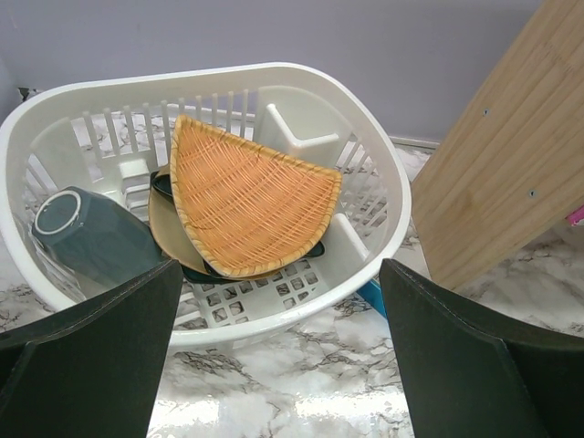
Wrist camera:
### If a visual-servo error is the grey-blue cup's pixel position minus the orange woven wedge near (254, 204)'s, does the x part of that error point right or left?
Left

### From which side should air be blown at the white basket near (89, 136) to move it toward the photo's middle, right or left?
Left

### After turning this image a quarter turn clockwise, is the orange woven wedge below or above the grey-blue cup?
Below

